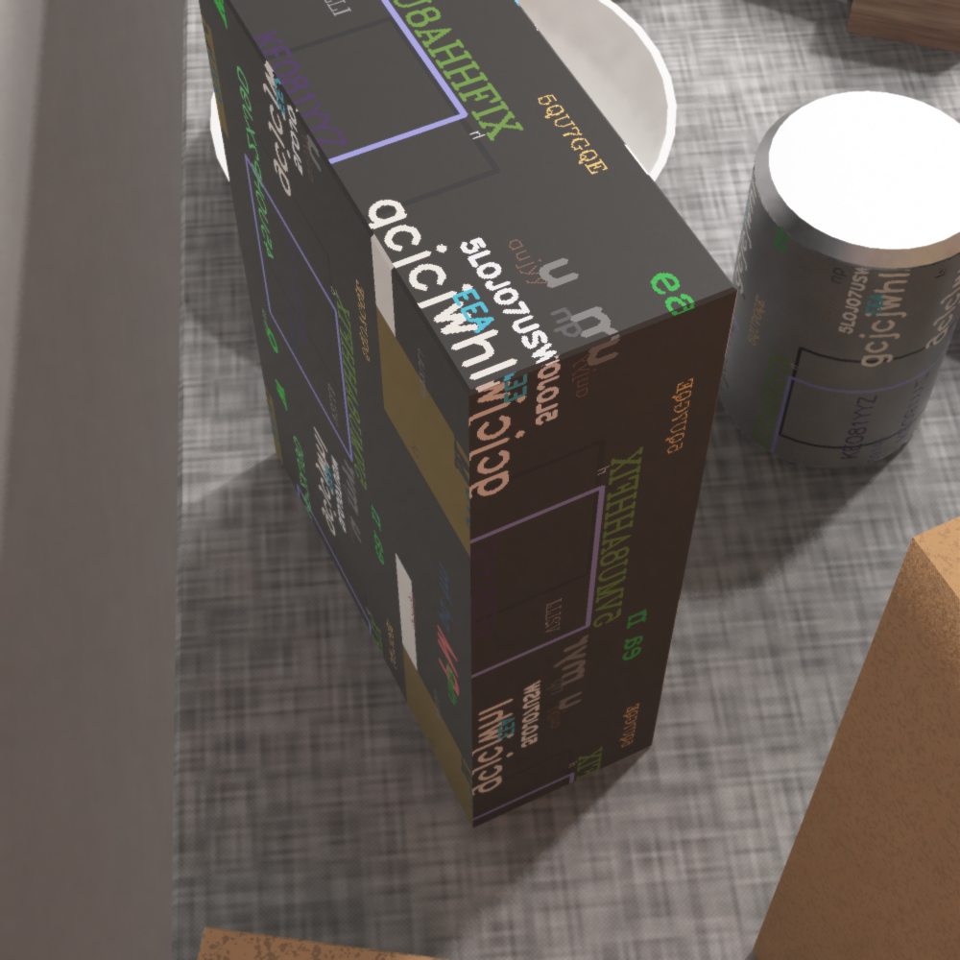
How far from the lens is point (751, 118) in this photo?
681 mm

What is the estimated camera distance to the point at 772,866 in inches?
19.78

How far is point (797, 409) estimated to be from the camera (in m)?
0.557

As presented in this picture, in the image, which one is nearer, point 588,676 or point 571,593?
point 571,593

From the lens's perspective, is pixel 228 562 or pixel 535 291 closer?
pixel 535 291

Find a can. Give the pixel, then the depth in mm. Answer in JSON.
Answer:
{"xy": [845, 278], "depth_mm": 502}

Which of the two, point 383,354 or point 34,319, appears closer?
point 383,354

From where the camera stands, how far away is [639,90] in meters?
0.647

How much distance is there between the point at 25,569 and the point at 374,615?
36.8 cm

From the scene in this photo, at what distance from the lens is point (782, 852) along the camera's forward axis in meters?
0.505

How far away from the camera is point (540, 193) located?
363 millimetres

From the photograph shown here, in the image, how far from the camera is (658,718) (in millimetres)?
530

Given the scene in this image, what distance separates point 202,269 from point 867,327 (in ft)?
0.833

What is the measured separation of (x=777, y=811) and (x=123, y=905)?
635 millimetres

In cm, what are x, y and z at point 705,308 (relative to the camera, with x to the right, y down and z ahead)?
(4.6, -3.5, 34.8)

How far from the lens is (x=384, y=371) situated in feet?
1.283

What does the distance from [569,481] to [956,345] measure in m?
0.287

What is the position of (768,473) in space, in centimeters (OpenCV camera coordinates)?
(9.9, -0.2, 58.3)
